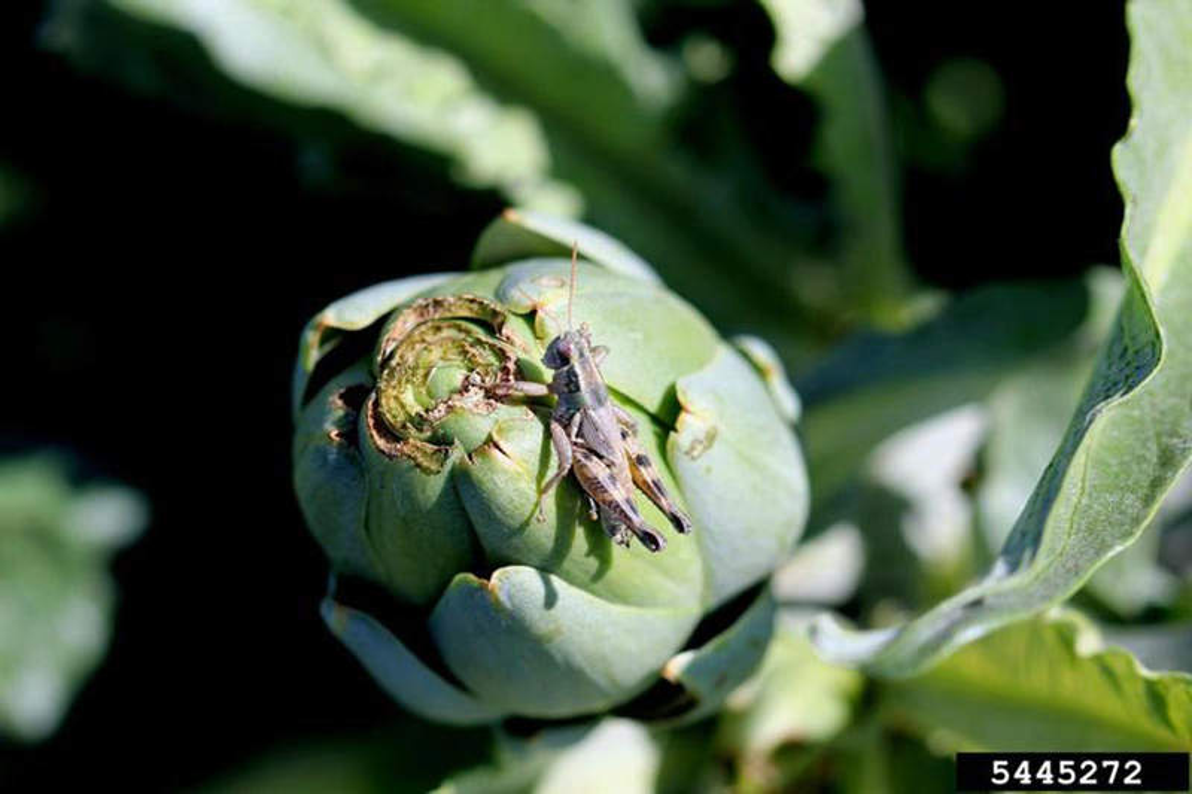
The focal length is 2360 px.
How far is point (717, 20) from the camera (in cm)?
48.7
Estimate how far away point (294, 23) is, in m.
0.428
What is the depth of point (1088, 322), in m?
0.422
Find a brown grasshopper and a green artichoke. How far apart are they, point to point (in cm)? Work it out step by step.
Brown grasshopper: pixel (596, 440), depth ~ 33.1 cm
Green artichoke: pixel (486, 471), depth ~ 33.0 cm
Offset in the image plane ~ 1.6 cm
Depth offset = 33.1 - 33.0 = 0.1 cm
Distance = sqrt(offset in the image plane**2 + depth offset**2) = sqrt(1.6**2 + 0.1**2) = 1.6 cm
